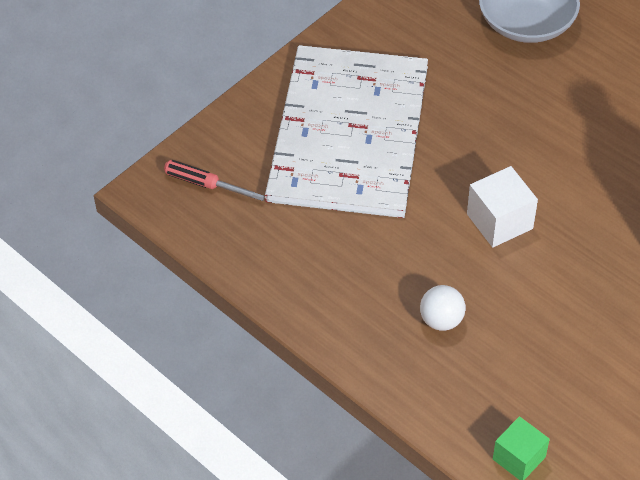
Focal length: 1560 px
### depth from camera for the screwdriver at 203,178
about 1.47 metres

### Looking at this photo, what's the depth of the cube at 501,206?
about 1.41 metres

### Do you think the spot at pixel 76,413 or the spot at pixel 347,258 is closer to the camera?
the spot at pixel 76,413

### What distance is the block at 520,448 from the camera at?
about 1.28 metres

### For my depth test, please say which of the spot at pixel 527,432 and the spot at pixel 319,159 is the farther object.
the spot at pixel 319,159

